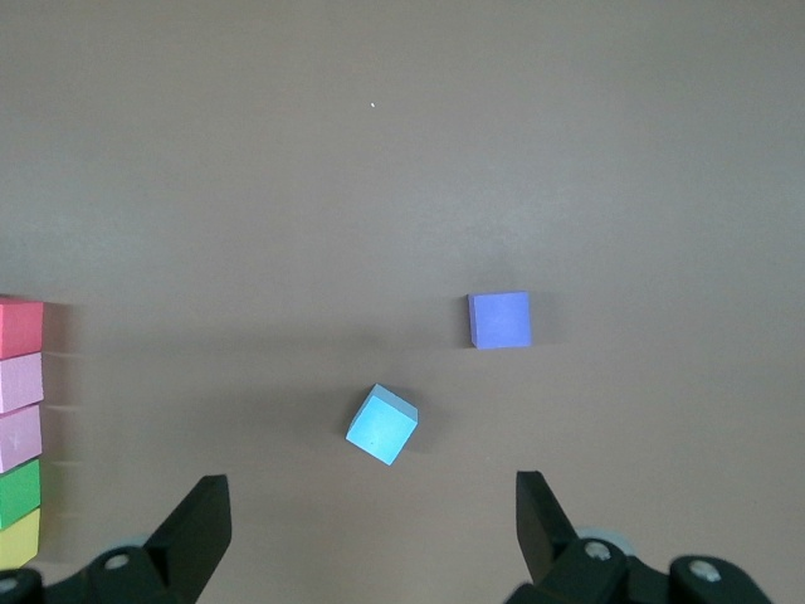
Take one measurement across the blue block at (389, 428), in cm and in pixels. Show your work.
True span ≈ 6.2 cm
Endpoints: (360, 410), (407, 439)
Span in the image = √((407 - 360)² + (439 - 410)²) = 55 px
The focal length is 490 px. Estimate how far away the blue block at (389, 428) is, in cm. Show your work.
Distance from the camera = focal length × true span / span in the image = 490 × 6.2 / 55 = 55.2 cm
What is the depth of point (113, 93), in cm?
58.2
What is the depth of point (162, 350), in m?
0.60
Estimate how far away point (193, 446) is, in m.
0.61
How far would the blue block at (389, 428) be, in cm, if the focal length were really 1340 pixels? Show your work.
Distance from the camera = focal length × true span / span in the image = 1340 × 6.2 / 55 = 151.1 cm
